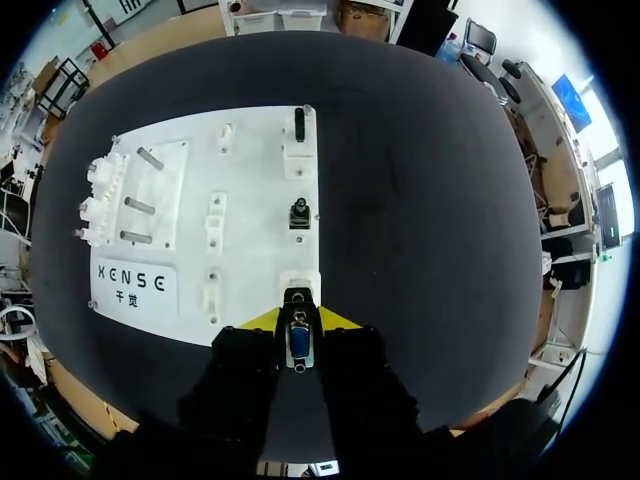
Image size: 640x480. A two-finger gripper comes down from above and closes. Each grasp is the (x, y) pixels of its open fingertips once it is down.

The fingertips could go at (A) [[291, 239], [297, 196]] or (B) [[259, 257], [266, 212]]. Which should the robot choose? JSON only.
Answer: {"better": "A", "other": "misses"}

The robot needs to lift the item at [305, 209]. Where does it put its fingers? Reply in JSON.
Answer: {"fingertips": [[276, 217], [320, 218]]}

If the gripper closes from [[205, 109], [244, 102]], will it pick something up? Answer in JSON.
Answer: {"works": false, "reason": "misses"}

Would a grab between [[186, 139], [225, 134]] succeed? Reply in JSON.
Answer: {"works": false, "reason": "finger_hits_object"}

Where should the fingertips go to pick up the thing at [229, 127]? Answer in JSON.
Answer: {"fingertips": [[211, 140], [242, 137]]}

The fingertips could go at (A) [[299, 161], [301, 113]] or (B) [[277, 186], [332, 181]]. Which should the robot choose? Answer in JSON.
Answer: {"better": "A", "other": "misses"}

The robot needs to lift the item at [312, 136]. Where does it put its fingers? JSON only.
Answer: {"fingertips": [[274, 134], [325, 138]]}

